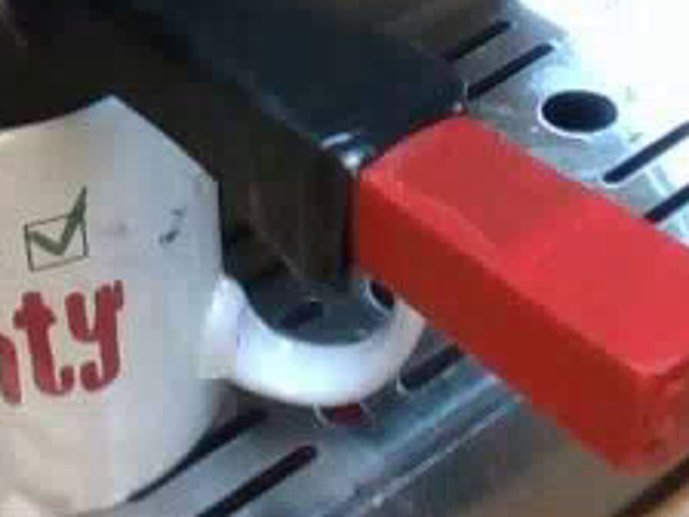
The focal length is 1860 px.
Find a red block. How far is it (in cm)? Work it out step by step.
Pixel: (589, 309)
Opposite edges: (503, 377), (606, 202)
Size in the image = sqrt((606 - 503)^2 + (377 - 202)^2) = 203 px
True size ≈ 2.3 cm
Distance = focal length * true size / size in the image = 1860 * 2.3 / 203 = 21.1 cm
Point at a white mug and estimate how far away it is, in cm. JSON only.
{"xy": [44, 324], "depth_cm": 33.3}
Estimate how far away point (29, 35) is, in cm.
27.3
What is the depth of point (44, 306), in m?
0.331
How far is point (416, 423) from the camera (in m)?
0.376
